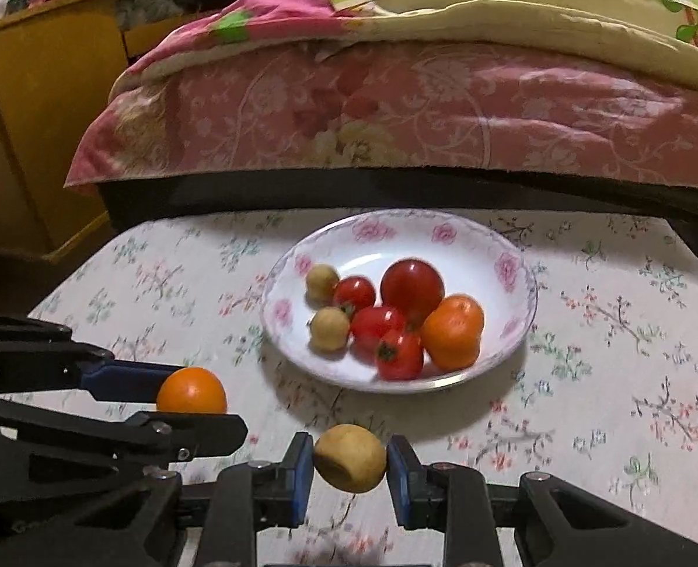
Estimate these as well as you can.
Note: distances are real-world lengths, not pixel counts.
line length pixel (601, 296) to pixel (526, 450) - 16 cm
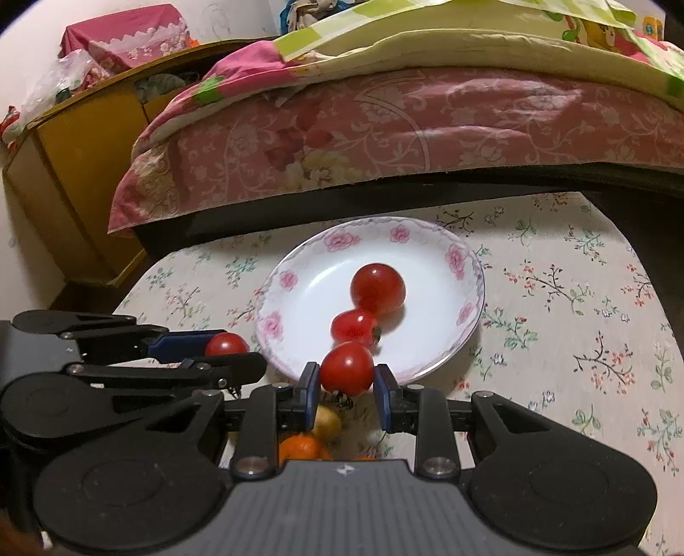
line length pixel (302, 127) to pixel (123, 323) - 26 cm
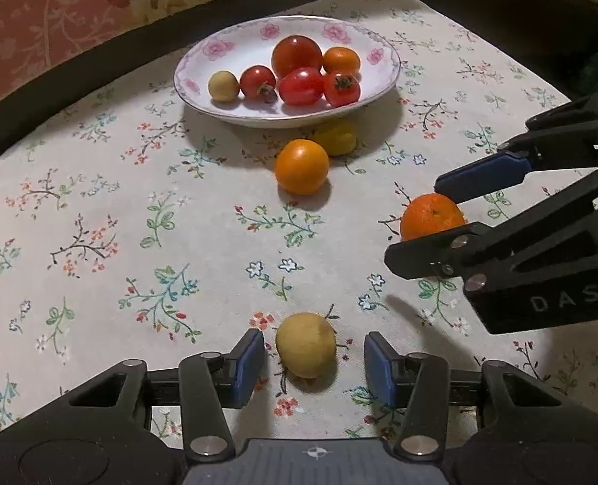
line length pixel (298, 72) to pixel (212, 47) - 11 cm
